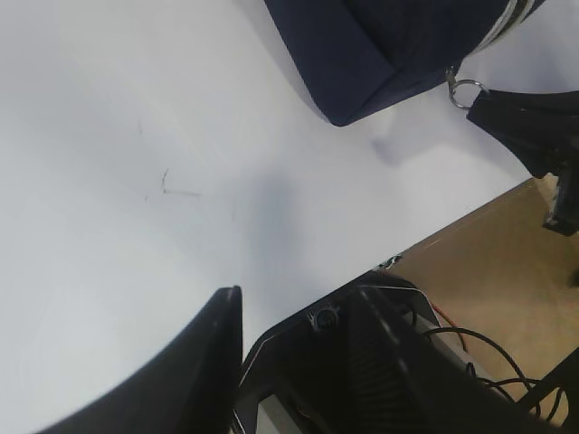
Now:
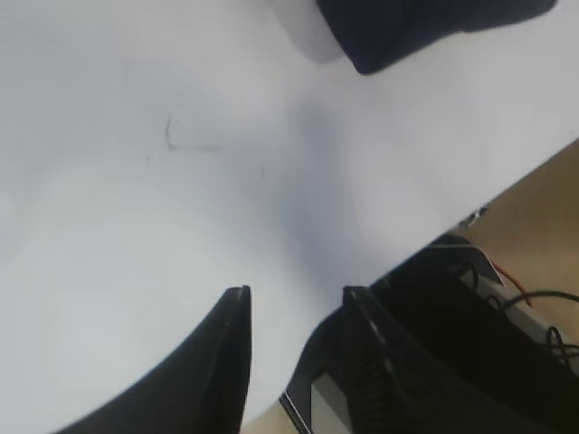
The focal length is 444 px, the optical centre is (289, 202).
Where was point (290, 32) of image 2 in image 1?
[264, 114]
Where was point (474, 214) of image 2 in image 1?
[391, 260]
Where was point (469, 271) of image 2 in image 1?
[410, 312]
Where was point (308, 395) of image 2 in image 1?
[254, 413]
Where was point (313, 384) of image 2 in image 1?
[260, 404]
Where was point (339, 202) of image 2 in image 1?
[289, 245]
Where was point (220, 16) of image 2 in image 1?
[213, 98]
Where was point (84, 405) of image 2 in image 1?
[74, 387]
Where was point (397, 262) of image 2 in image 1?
[329, 295]
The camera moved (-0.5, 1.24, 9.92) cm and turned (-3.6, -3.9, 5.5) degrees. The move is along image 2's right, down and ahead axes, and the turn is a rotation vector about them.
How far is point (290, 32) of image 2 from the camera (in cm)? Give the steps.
In image 1: (264, 114)
Lens distortion: small
Corrected for the turn = (264, 114) rotated by (3.6, 3.9, -5.5) degrees = (284, 86)
Parallax in y = 86 − 32 = 54 px
Pixels from centre = 86 − 202 = -116 px
Depth = (focal length × move down − pixels from centre × move ahead) ÷ parallax = (444 × 1.24 − (-116) × 9.92) ÷ 54 = (550.56 − (-1150.72)) ÷ 54 = 1701.28 ÷ 54 = 31.5 cm
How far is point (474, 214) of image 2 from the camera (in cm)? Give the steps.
In image 1: (391, 260)
Lens distortion: small
Corrected for the turn = (391, 260) rotated by (3.6, 3.9, -5.5) degrees = (427, 221)
Parallax in x = 427 − 474 = -47 px
Pixels from centre = 427 − 289 = 138 px
Depth = (focal length × move right − pixels from centre × move ahead) ÷ parallax = (444 × (-0.5) − 138 × 9.92) ÷ (-47) = (-222 − 1368.96) ÷ (-47) = -1590.96 ÷ (-47) = 33.9 cm
